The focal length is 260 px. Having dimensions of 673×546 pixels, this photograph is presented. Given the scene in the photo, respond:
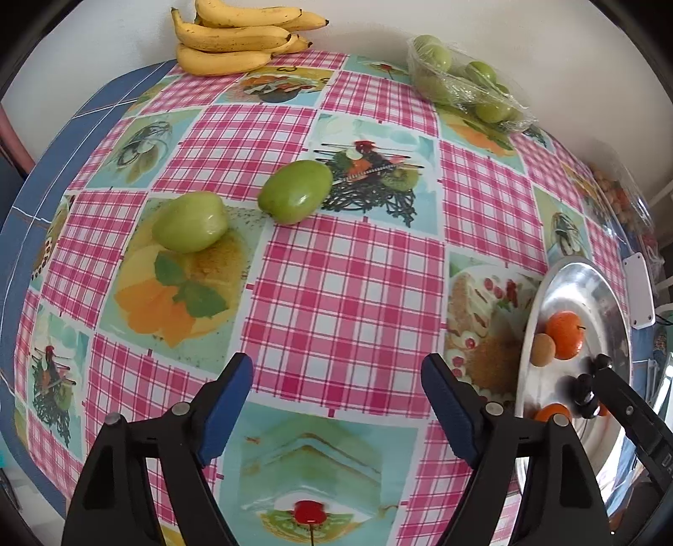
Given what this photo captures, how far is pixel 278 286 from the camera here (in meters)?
0.16

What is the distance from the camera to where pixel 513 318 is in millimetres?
167

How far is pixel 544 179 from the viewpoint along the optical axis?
0.23 meters

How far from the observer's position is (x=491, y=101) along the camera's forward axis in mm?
207

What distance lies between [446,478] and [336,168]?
0.803ft

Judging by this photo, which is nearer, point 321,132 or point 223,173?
point 223,173

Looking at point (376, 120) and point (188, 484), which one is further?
point (376, 120)

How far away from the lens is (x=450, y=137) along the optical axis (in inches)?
8.67

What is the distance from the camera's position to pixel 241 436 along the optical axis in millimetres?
127

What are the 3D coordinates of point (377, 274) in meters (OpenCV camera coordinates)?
(0.027, -0.010, 0.167)

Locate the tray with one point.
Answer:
(589, 273)

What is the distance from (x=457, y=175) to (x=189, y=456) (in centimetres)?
26.2

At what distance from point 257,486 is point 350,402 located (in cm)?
8.1

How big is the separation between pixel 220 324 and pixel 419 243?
145 mm

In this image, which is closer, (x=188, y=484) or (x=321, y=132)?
(x=188, y=484)

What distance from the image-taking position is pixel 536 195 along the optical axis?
21.4 cm

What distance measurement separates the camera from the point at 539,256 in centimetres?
18.9

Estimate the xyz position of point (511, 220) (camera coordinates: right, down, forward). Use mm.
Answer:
(166, -65, 197)
